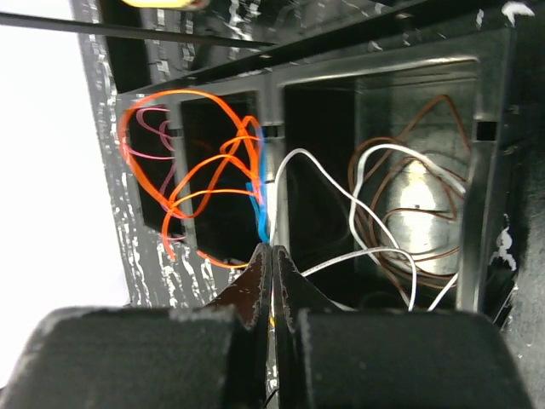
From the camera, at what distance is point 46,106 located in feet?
2.185

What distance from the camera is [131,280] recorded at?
737mm

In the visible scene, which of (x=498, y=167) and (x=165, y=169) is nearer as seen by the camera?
(x=498, y=167)

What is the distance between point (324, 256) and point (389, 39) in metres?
0.151

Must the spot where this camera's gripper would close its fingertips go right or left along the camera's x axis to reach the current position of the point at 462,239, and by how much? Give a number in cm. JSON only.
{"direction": "right", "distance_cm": 7.9}

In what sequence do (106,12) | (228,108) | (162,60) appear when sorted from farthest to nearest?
(162,60)
(106,12)
(228,108)

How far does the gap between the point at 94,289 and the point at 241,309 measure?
83.6 centimetres

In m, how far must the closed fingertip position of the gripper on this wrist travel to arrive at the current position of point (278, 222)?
0.064

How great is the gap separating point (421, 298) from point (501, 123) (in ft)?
0.488

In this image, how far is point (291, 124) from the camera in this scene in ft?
0.654

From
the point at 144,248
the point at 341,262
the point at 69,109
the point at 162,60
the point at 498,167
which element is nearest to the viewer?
the point at 498,167

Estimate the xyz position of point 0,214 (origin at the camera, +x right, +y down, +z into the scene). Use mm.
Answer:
(-537, 12, 642)

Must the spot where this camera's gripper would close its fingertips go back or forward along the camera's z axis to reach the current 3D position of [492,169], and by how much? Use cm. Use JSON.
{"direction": "back", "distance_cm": 2.4}

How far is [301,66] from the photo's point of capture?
177mm

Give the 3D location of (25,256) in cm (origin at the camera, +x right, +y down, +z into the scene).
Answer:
(-51.6, 9.9, 68.0)

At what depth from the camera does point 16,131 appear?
64.0cm

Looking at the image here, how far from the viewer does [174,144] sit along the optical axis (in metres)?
0.290

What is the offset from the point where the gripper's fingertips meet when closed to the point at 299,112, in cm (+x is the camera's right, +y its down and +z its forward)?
(1.6, -7.7, 5.3)

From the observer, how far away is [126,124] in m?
0.362

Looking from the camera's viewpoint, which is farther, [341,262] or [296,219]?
[341,262]

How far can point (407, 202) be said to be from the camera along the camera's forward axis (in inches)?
9.03

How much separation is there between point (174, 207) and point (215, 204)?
1.44 inches

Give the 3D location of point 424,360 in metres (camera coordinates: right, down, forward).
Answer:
(0.014, 0.014, 0.031)

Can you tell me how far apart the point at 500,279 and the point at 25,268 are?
820 mm

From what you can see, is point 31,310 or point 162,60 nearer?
point 162,60

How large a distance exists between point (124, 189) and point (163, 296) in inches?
8.53

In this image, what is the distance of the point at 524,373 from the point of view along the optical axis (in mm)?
204
